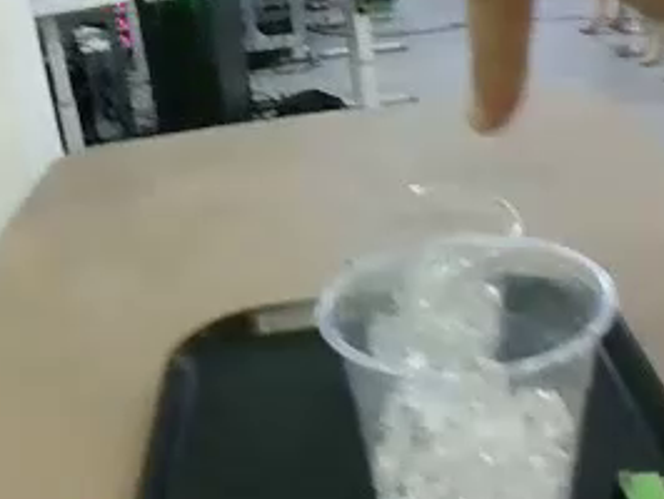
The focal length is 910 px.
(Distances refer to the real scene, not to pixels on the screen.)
Measure the straight-line distance from pixel (66, 18) to pixel (433, 472). A rough figure will do.
=> About 11 feet
How far away does pixel (515, 263) sit from the point where this was shot? A rough figure will do.
=> About 1 foot
What depth does the camera see pixel (66, 18) at? A rough figure will do.
=> About 11 feet
